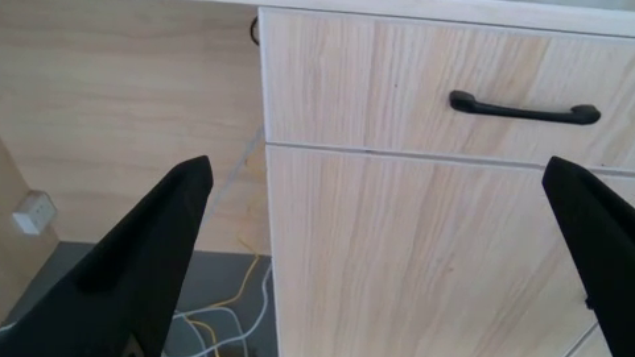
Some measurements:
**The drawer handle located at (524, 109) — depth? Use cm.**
Around 33.9 centimetres

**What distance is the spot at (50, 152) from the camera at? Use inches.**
Around 44.0 inches

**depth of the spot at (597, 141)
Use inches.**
Around 14.6 inches

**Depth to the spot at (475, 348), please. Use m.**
Around 0.628 metres

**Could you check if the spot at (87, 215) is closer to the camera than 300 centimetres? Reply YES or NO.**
YES

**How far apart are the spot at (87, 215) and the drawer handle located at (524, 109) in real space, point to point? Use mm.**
Around 1222 millimetres

